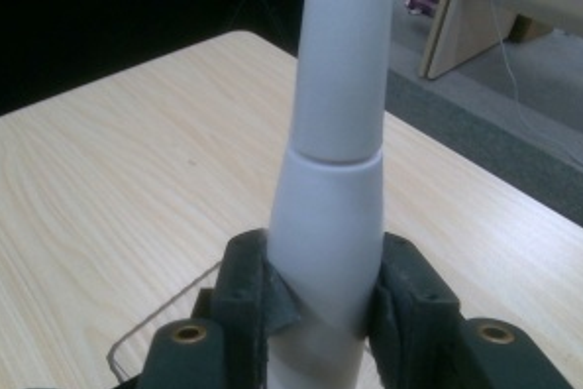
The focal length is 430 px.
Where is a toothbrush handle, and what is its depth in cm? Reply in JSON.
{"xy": [328, 224], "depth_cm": 8.0}
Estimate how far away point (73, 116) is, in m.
0.431
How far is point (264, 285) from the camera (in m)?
0.082
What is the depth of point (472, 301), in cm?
30.8
